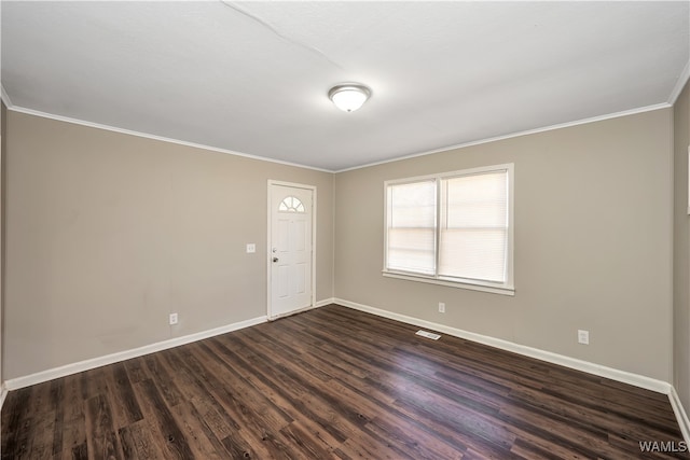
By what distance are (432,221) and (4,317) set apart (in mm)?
4537

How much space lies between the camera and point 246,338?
360 cm

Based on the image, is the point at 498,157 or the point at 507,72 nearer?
the point at 507,72

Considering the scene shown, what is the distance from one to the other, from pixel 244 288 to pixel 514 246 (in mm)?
3567

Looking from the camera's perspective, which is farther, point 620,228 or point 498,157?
point 498,157

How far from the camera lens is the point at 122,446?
1836 mm

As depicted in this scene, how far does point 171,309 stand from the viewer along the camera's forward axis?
3.36 metres

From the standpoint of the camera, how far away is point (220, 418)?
2.10 metres

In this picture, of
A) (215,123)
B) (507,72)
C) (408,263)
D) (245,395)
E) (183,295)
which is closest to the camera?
(507,72)

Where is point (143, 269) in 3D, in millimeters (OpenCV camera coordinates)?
(-2289, 454, 3158)

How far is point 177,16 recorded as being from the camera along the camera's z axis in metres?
1.40

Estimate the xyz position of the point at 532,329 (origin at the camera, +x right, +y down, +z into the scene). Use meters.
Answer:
(2.05, 1.09, 3.04)

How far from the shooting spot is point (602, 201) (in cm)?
267

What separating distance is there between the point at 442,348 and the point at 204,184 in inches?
142

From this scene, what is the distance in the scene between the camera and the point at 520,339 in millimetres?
3115

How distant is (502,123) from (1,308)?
4872 mm

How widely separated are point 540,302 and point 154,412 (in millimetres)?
3755

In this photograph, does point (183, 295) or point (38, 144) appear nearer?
point (38, 144)

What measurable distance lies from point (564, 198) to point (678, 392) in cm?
177

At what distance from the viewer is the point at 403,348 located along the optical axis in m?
3.27

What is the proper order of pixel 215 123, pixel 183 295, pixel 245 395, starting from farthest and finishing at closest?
pixel 183 295 > pixel 215 123 > pixel 245 395

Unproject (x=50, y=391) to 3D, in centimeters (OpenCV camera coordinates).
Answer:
(-258, 142, 243)

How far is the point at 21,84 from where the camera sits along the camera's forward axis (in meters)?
2.06
